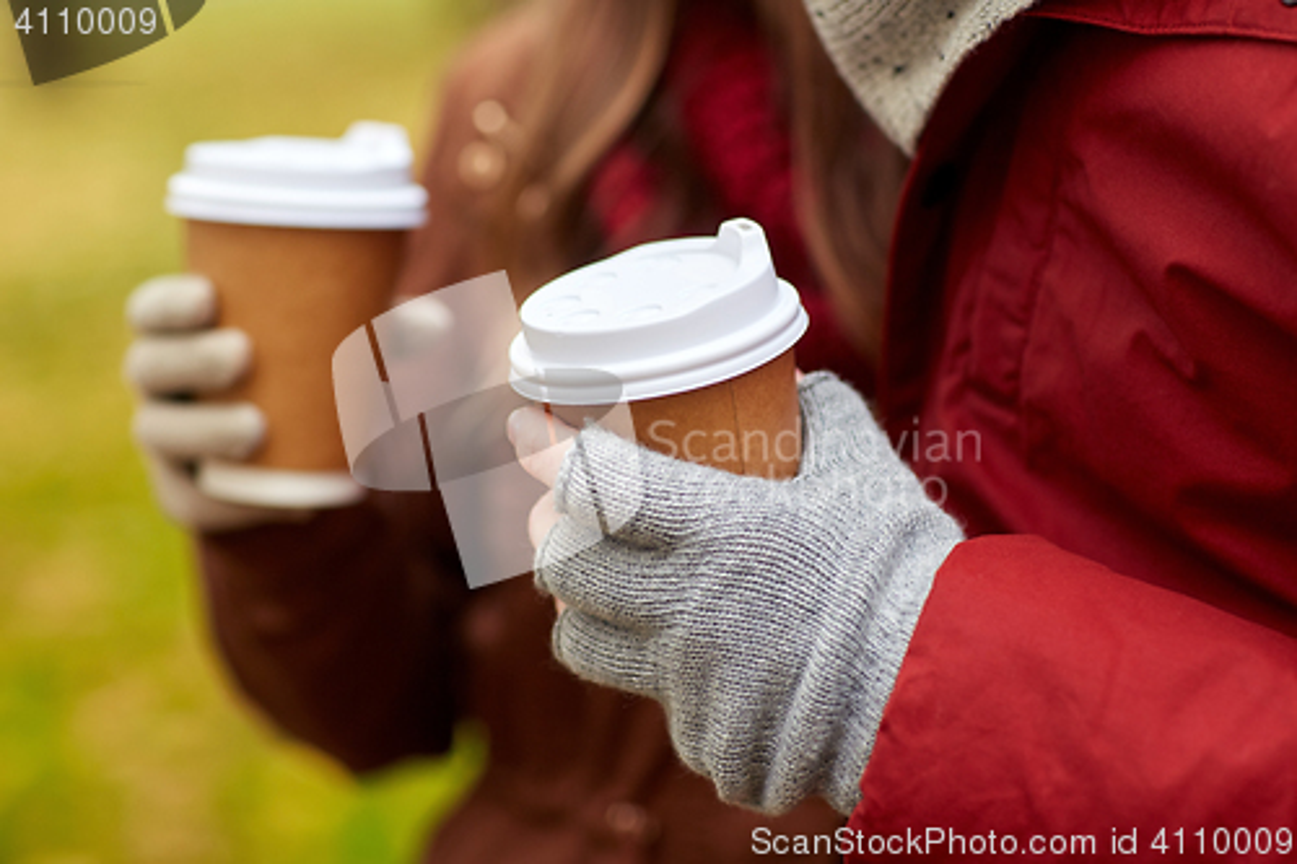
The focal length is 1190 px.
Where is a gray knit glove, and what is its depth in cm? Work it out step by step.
Pixel: (750, 598)
Endpoints: (559, 509), (901, 660)
Span in pixels = √((901 − 559)² + (660 − 509)²) = 374 px
Physical span ≈ 10.9 cm
Distance = focal length × physical span / span in pixels = 1190 × 10.9 / 374 = 34.7 cm
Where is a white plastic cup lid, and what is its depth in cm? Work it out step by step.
Pixel: (657, 320)
Endpoints: (509, 359), (792, 286)
Span in pixels = √((792 − 509)² + (359 − 286)²) = 292 px
Physical span ≈ 8.5 cm
Distance = focal length × physical span / span in pixels = 1190 × 8.5 / 292 = 34.6 cm
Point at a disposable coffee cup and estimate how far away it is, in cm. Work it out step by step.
Pixel: (297, 286)
Endpoints: (281, 504), (307, 138)
Span in pixels = √((307 − 281)² + (504 − 138)²) = 367 px
Physical span ≈ 14.0 cm
Distance = focal length × physical span / span in pixels = 1190 × 14.0 / 367 = 45.4 cm
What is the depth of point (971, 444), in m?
0.418
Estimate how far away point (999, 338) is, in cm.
39.6
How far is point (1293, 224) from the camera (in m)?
0.302
